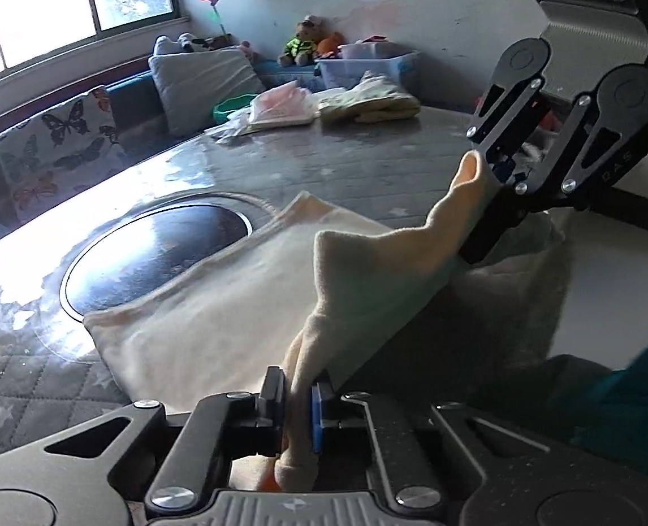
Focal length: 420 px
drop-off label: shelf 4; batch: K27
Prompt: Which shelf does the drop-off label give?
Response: Shelf 4

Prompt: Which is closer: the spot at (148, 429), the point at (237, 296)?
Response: Pretty sure it's the spot at (148, 429).

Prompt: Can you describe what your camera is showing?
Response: Two black grippers are holding a cream-coloured cloth above a table with a shiny, clear cover, with cushions, a stuffed toy and a plastic box in the background.

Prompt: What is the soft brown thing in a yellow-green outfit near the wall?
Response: A stuffed toy bear

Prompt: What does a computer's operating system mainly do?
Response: Manages hardware and runs programs

